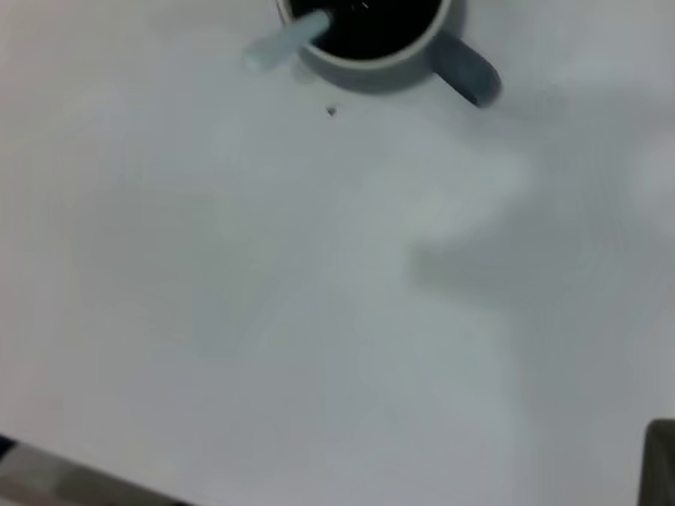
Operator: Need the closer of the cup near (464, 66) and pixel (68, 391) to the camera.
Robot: the cup near (464, 66)
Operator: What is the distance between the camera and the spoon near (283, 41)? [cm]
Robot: 42.0 cm
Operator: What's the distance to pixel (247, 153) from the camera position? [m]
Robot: 0.515 m
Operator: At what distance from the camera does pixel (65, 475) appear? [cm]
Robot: 55.4 cm
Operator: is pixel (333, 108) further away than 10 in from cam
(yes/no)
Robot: yes
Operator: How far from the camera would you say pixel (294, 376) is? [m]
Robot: 0.523 m
